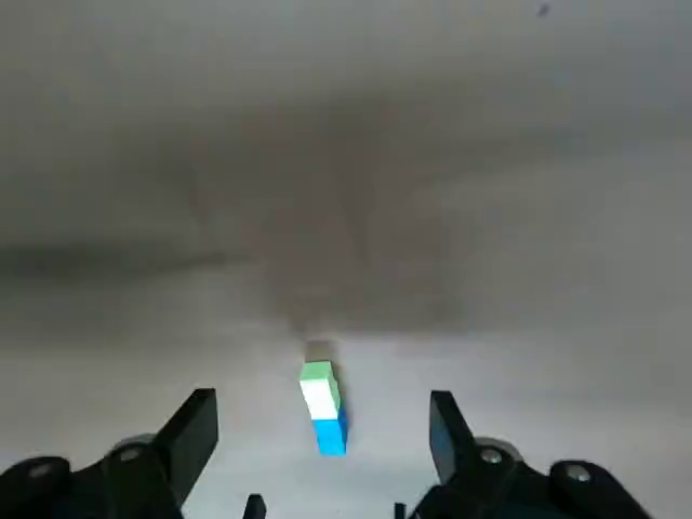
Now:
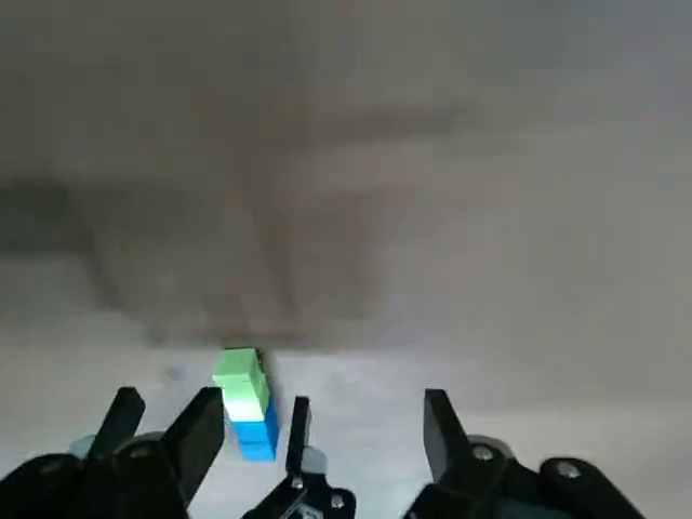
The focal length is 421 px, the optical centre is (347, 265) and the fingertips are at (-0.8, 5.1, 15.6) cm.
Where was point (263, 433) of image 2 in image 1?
[336, 429]
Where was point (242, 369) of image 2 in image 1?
[321, 375]
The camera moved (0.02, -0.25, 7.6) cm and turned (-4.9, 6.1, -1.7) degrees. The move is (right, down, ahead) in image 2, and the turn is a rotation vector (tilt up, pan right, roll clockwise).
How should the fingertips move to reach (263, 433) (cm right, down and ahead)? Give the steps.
Same point in image 1: (336, 429)
Lens distortion: small
Corrected for the turn = (336, 429) rotated by (4.9, -6.1, 1.7) degrees = (288, 389)
Parallax in y = 389 - 433 = -44 px
Pixels from centre = 389 - 265 = 124 px
Depth = (focal length * move down - pixels from centre * move ahead) / parallax = (421 * (-0.25) - 124 * 7.6) / (-44) = (-105.25 - 942.4) / (-44) = -1047.65 / (-44) = 23.8 cm
Right of the camera = (x - centre x) * depth / focal length = (263 - 347) * 23.8 / 421 = -4.7 cm
Down from the camera = (y - centre y) * depth / focal length = (433 - 265) * 23.8 / 421 = 9.5 cm
From the fingertips = (right, down, depth) - fingertips = (-4.7, 9.5, 23.8) - (-0.8, 5.1, 15.6) = (-3.9, 4.4, 8.2) cm
Would the fingertips close on that exact spot? no
